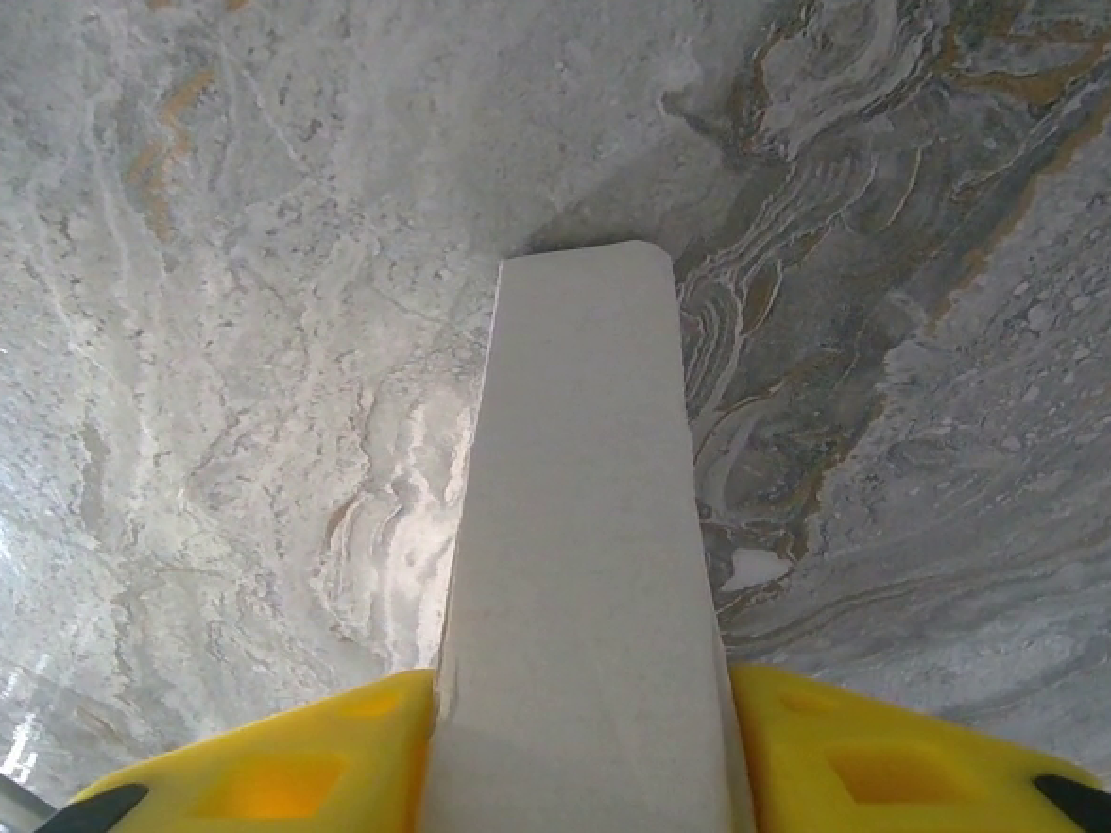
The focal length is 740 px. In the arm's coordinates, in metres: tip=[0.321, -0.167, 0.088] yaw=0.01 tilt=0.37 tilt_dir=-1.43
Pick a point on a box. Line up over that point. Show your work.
Box: pixel (571, 541)
Where the gripper would land: (559, 327)
Error right in the image ≈ -0.001 m
Error up in the image ≈ 0.015 m (as if seen from straight overhead; perspective puts the point's pixel below the landing spot)
Image right, in the arm's axes = (cos(yaw), sin(yaw)) = (cos(0.01), sin(0.01)) = (1.000, 0.010)
Image up, in the arm's axes = (-sin(yaw), cos(yaw)) = (-0.010, 1.000)
Move = error right · image right + error up · image up = -0.001 · (1.000, 0.010) + 0.015 · (-0.010, 1.000) = (-0.001, 0.015) m
Goal = tip + move = (0.321, -0.167) + (-0.001, 0.015) = (0.320, -0.152) m
Distance to move = √((-0.001)² + 0.015²) = 0.015 m
Lined up already (within 0.02 m)? 0.015 < 0.02, so yes
